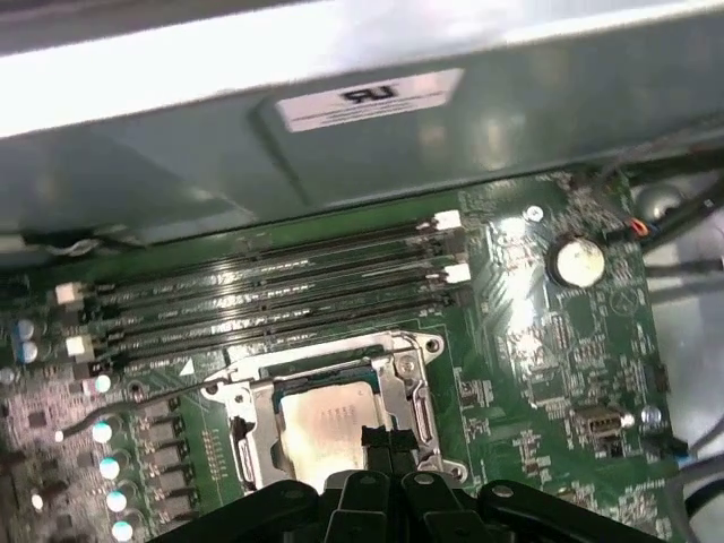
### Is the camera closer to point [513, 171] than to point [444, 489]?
no

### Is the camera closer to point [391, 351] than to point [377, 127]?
no

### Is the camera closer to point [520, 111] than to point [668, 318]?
yes

